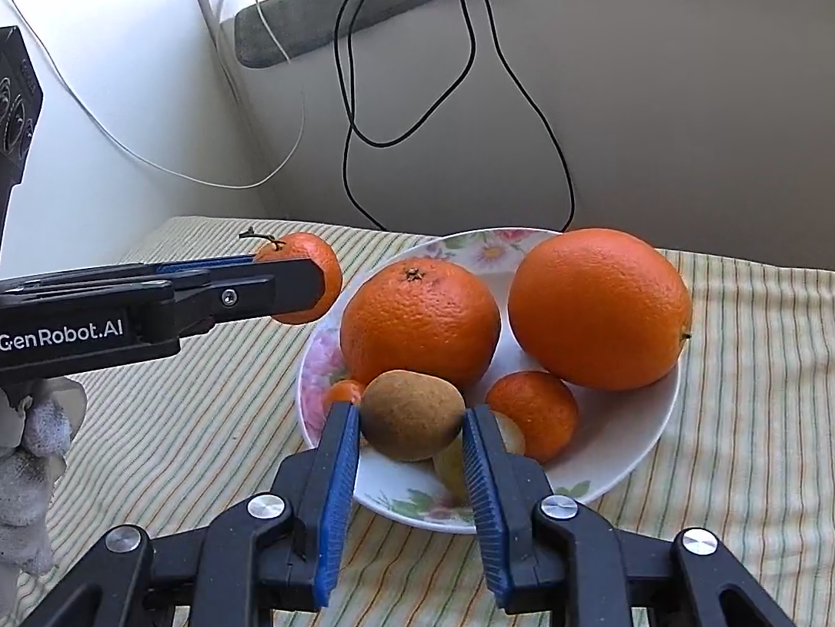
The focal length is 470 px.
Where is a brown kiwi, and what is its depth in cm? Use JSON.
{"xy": [409, 414], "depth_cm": 11.7}
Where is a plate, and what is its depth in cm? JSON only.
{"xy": [622, 424], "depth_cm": 17.1}
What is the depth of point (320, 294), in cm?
16.7
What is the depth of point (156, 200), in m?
0.511
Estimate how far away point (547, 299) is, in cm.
17.2
